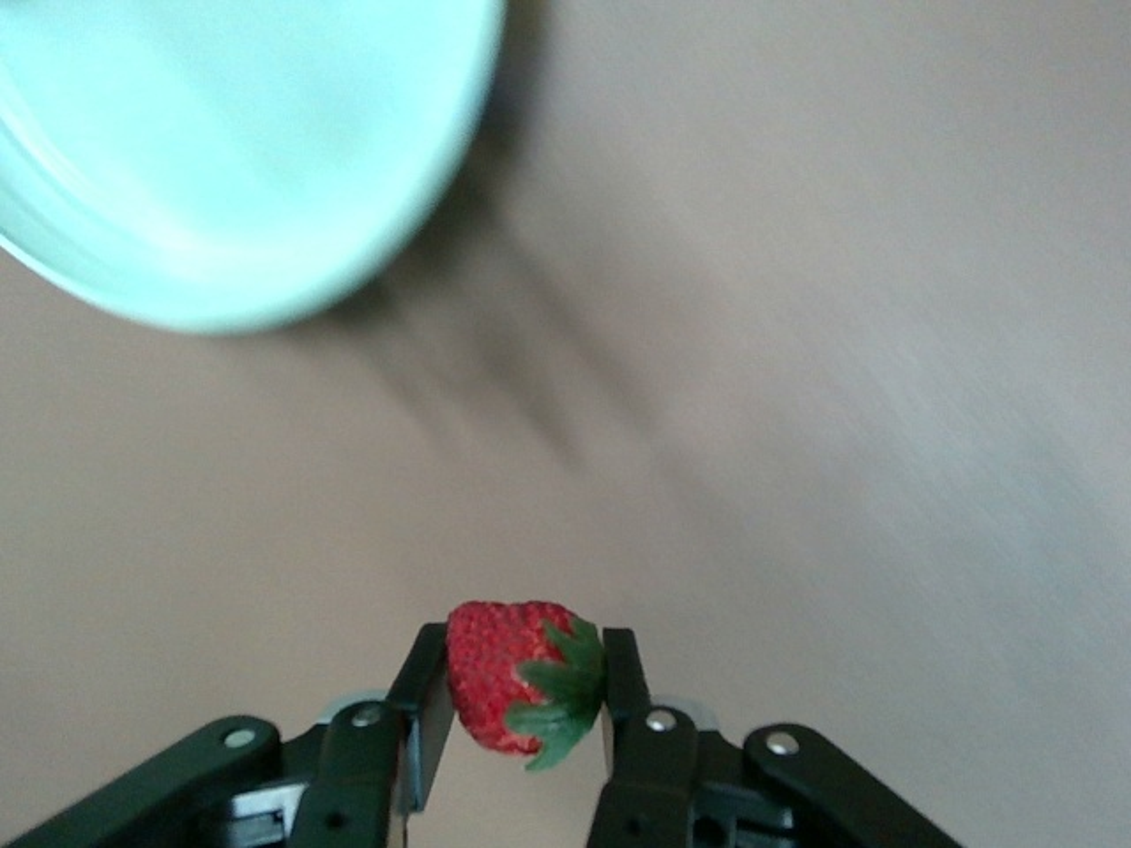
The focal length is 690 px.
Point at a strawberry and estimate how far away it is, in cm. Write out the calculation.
Location: (523, 661)
Opposite edges: (525, 603), (525, 753)
Apparent span = 753 - 603 = 150 px
True span: about 3.0 cm
Distance from the camera = focal length * true span / apparent span = 690 * 3.0 / 150 = 13.8 cm
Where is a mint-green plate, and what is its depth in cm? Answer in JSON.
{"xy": [218, 163], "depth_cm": 20.7}
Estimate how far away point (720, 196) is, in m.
0.186
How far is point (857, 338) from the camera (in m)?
0.192
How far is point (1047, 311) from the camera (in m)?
0.180
